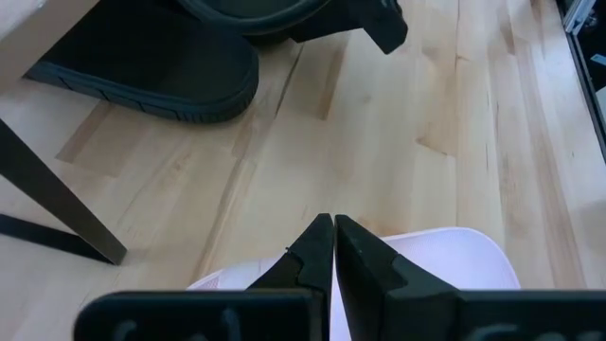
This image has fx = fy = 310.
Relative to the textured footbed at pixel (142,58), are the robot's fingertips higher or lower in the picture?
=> lower
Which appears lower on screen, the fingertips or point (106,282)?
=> point (106,282)
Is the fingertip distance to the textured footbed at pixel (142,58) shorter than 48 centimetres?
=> yep
